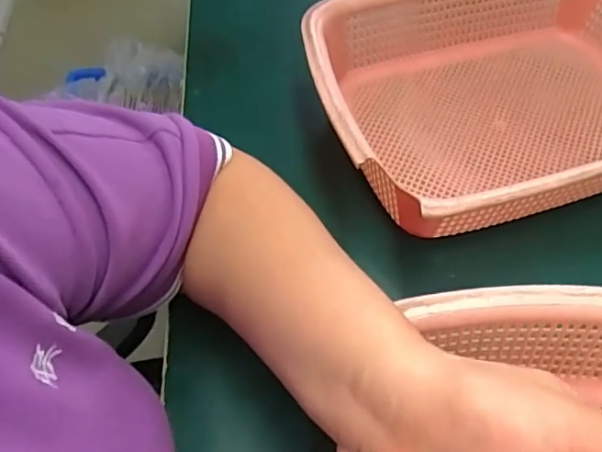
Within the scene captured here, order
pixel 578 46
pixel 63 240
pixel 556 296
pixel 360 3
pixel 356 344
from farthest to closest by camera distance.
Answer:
pixel 578 46 > pixel 360 3 > pixel 556 296 > pixel 63 240 > pixel 356 344

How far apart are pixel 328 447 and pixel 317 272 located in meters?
0.116

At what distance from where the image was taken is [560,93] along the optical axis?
49.1 cm

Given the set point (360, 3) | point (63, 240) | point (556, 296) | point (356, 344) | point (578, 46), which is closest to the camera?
point (356, 344)

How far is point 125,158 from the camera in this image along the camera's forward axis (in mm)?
292

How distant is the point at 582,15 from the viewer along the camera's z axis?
0.467 meters

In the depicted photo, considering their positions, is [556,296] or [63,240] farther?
[556,296]

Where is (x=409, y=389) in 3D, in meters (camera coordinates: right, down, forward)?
(0.039, 0.057, 0.205)

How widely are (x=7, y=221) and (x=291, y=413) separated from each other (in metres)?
0.187

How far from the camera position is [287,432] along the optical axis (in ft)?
1.100

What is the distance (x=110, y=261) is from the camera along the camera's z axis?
28.6 centimetres

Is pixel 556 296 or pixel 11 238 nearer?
pixel 11 238

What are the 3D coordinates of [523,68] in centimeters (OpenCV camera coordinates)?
(20.2, -14.2, 49.6)

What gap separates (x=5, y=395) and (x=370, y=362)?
136mm

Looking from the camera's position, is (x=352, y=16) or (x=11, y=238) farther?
(x=352, y=16)

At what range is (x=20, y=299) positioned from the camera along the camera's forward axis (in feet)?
0.787

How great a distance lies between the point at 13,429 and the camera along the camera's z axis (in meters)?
0.231

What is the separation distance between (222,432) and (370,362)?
15.2 cm

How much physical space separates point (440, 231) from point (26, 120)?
0.247 m

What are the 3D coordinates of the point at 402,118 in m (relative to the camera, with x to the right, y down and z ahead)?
(0.092, -0.098, 0.510)

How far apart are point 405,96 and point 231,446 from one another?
31.9 centimetres

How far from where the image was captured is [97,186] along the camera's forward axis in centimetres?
27.3

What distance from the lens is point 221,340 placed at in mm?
368
